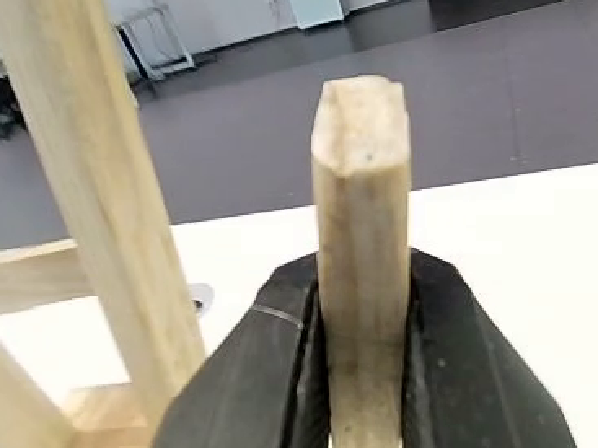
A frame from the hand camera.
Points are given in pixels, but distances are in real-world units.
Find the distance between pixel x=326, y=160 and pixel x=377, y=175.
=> About 0.007 metres apart.
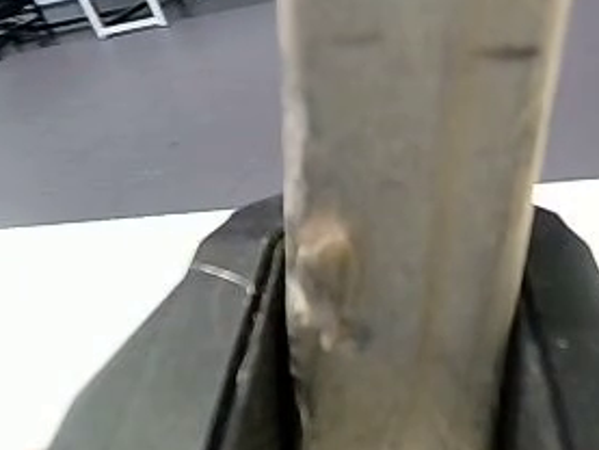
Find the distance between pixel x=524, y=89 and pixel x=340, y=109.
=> About 0.017 metres apart.
